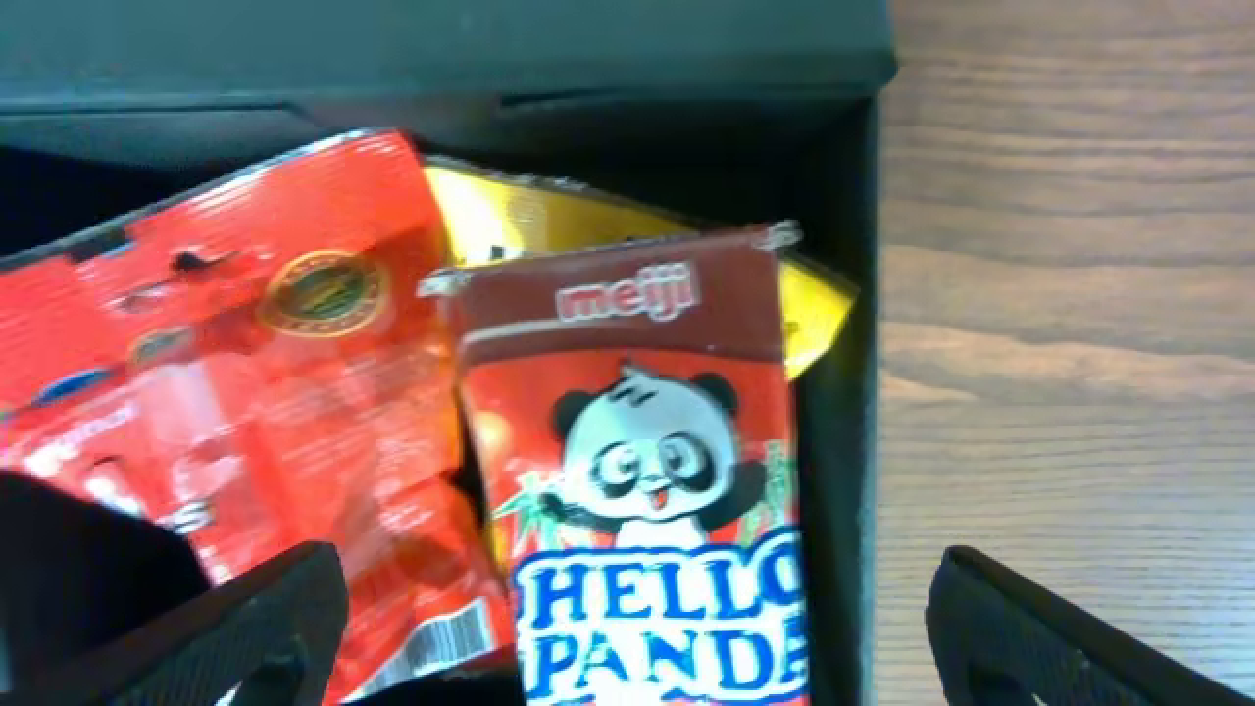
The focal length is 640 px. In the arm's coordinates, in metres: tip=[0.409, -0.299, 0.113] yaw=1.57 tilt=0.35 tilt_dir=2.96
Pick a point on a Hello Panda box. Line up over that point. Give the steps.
Hello Panda box: at (624, 389)
Going straight down, the gripper lands at: (618, 513)
Error right in the picture ≈ 0.001 m
Error up in the picture ≈ 0.024 m
Picture right, in the arm's axes = (cos(yaw), sin(yaw)) = (cos(1.57), sin(1.57)) = (0.001, 1.000)
Picture up, in the arm's axes = (-sin(yaw), cos(yaw)) = (-1.000, 0.001)
Move = error right * picture right + error up * picture up = 0.001 * (0.001, 1.000) + 0.024 * (-1.000, 0.001) = (-0.024, 0.001) m
Target = tip + move = (0.409, -0.299) + (-0.024, 0.001) = (0.385, -0.298) m
Distance to move = sqrt((-0.024)^2 + 0.001^2) = 0.024 m
Lined up before moving (within 0.02 m)? 0.024 >= 0.02, so no
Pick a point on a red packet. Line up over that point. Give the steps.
Red packet: at (228, 369)
Going straight down, the gripper lands at: (618, 513)
Error right in the picture ≈ -0.083 m
Error up in the picture ≈ 0.025 m
Picture right, in the arm's axes = (cos(yaw), sin(yaw)) = (cos(1.57), sin(1.57)) = (0.001, 1.000)
Picture up, in the arm's axes = (-sin(yaw), cos(yaw)) = (-1.000, 0.001)
Move = error right * picture right + error up * picture up = -0.083 * (0.001, 1.000) + 0.025 * (-1.000, 0.001) = (-0.025, -0.083) m
Target = tip + move = (0.409, -0.299) + (-0.025, -0.083) = (0.384, -0.382) m
Distance to move = sqrt((-0.025)^2 + (-0.083)^2) = 0.087 m
Lined up before moving (within 0.02 m)? 0.087 >= 0.02, so no
